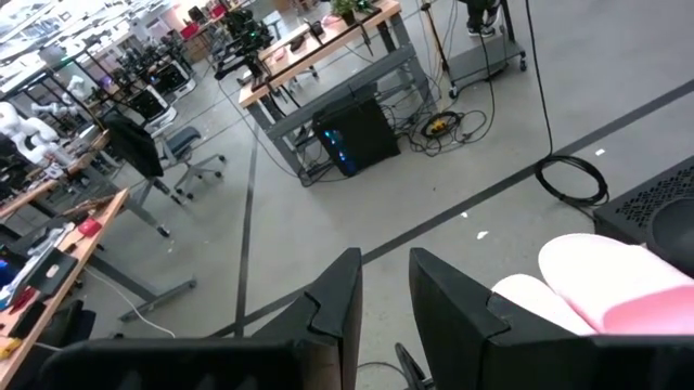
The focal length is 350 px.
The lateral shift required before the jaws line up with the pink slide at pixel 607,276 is 0.243 m right.
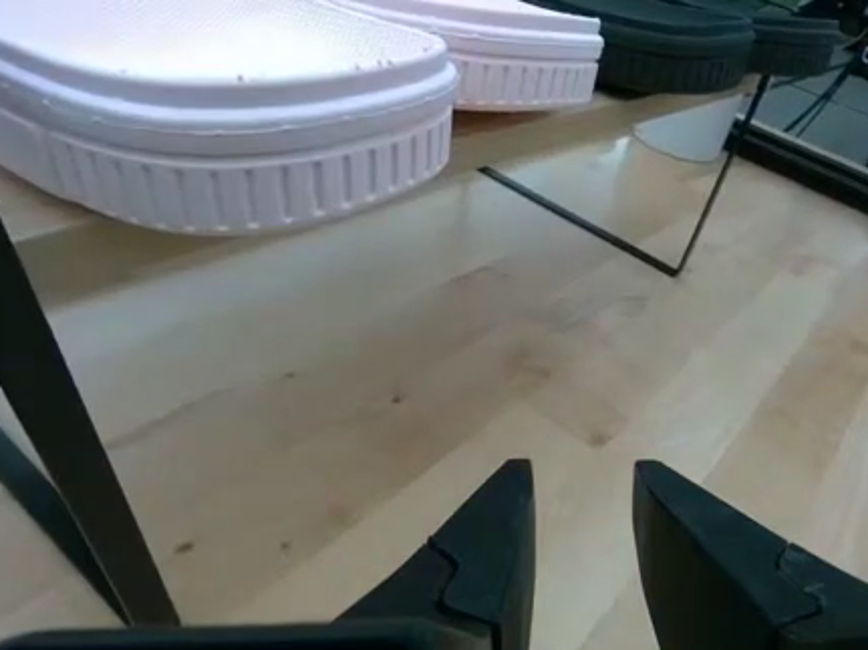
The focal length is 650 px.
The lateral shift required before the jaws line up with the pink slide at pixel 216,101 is 0.056 m left.
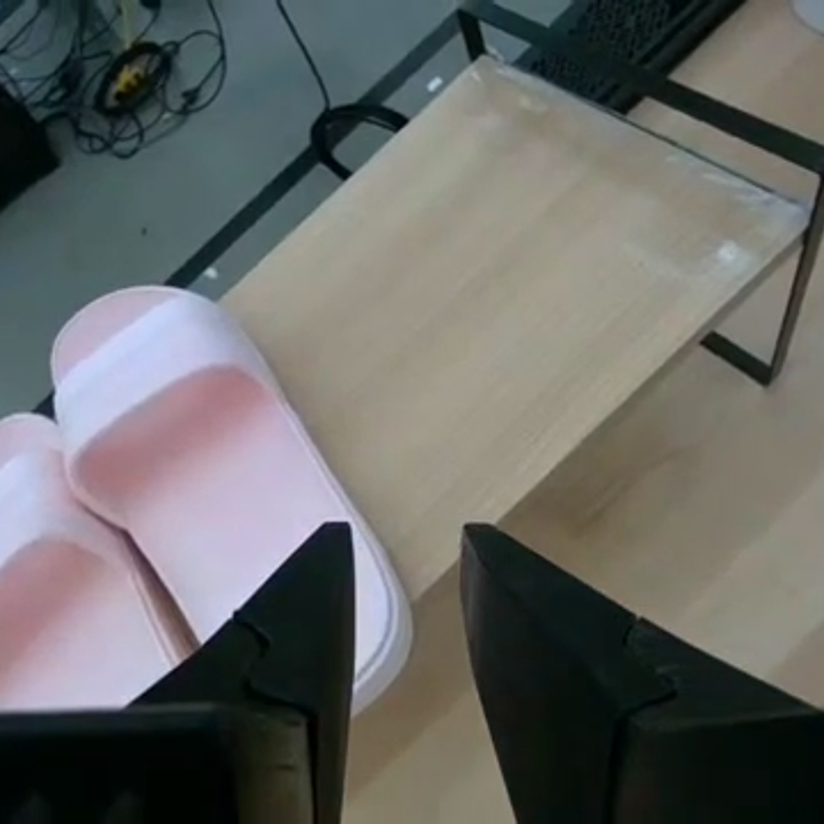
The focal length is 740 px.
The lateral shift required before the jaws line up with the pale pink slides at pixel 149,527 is 0.091 m left.
